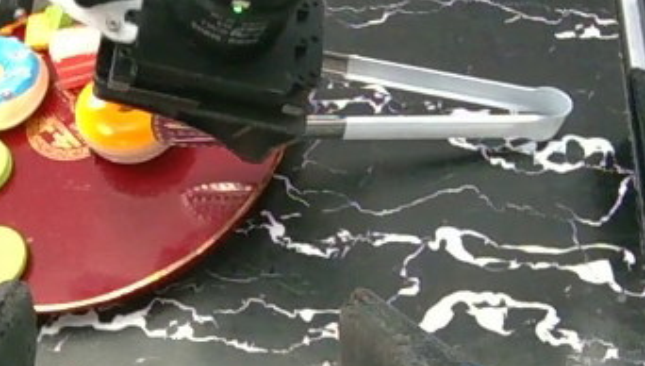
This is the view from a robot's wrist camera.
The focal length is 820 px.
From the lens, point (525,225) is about 47.8 centimeters away.
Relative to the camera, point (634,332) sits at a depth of 44.3 centimeters.
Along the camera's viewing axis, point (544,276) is 46.1 centimeters out.
